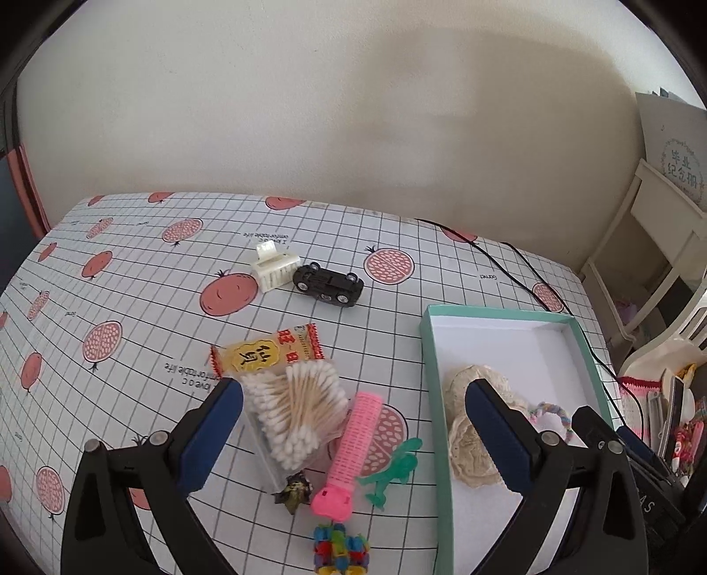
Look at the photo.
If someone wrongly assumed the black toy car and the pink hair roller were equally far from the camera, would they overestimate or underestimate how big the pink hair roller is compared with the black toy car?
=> overestimate
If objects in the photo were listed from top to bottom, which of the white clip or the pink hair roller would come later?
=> the pink hair roller
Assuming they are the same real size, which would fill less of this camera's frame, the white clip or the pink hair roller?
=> the white clip
